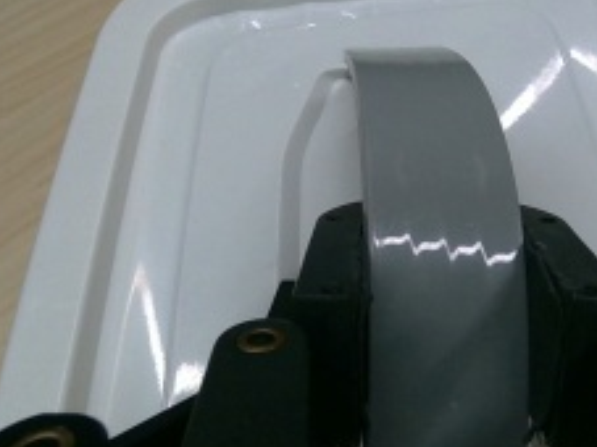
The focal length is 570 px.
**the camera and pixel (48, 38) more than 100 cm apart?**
No

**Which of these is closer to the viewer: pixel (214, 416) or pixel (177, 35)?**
Pixel (214, 416)

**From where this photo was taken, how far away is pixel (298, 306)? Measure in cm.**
7.5 cm

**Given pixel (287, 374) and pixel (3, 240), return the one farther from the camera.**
Pixel (3, 240)

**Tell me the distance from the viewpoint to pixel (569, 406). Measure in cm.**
7.2 cm

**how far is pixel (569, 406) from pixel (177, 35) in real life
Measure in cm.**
15.0 cm

